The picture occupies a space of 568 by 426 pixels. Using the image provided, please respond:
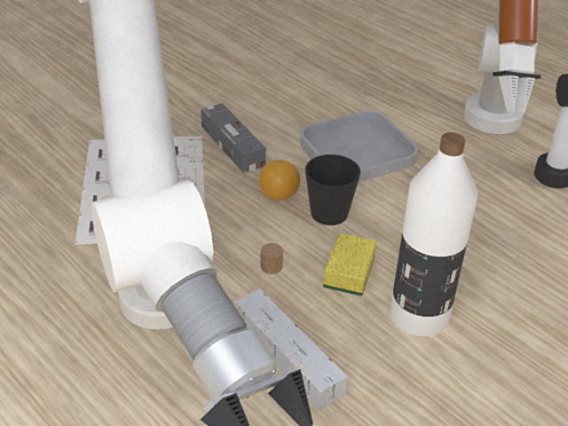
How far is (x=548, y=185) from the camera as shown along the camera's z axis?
1.437 meters

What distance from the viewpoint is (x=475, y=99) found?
1.601 m

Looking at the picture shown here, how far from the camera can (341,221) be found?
52.92 inches

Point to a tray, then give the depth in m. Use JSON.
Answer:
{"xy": [361, 143], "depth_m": 1.529}

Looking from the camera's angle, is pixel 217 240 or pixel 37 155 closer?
pixel 217 240

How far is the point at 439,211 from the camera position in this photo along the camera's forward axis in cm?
101.4

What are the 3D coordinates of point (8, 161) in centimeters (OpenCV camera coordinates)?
(-49.9, -9.4, 146.0)

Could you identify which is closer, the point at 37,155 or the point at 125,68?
the point at 125,68

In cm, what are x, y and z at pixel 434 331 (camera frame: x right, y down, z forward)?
(21.6, 17.0, 115.5)

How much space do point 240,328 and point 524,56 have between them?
693 millimetres

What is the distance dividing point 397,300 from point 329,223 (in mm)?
234

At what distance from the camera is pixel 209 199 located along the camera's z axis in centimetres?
138.9

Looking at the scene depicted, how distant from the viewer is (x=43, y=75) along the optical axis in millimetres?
1697

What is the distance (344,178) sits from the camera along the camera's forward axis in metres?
1.356

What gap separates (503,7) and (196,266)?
69.8 cm

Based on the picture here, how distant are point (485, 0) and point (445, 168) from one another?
3.911ft

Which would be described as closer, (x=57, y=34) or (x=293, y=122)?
(x=293, y=122)

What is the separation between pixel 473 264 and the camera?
1.278 metres
